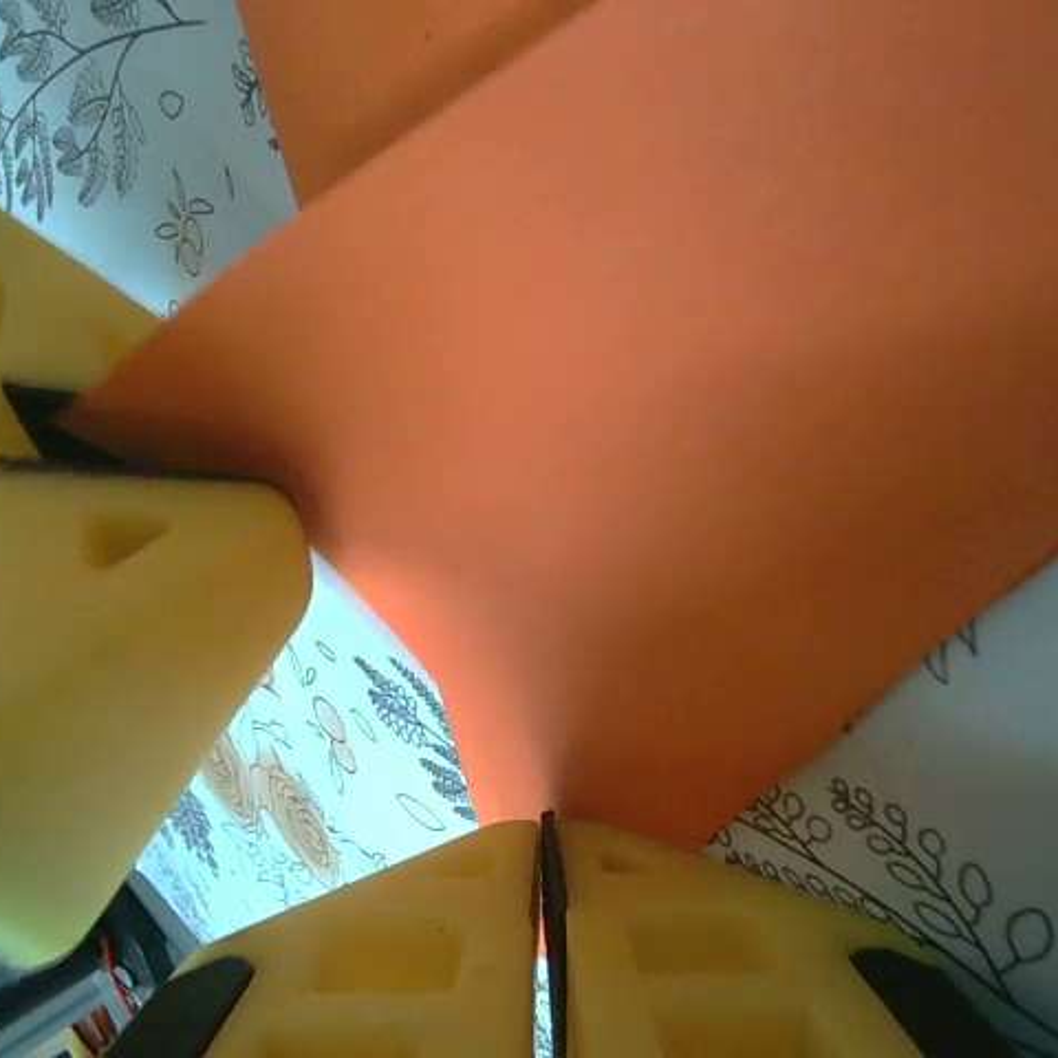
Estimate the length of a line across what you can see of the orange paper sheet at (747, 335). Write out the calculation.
Real size: about 4.5 cm
Edge pixels: (525, 51), (967, 618)
Apparent size = sqrt((967 - 525)^2 + (618 - 51)^2) = 719 px
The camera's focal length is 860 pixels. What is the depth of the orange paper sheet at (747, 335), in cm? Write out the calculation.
Depth = focal length * real size / apparent size = 860 * 4.5 / 719 = 5.4 cm
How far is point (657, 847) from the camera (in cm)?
8.0
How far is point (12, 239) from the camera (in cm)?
7.7
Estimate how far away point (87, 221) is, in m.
0.139
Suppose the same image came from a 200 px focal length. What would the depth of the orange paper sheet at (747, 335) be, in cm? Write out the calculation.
Depth = focal length * real size / apparent size = 200 * 4.5 / 719 = 1.3 cm
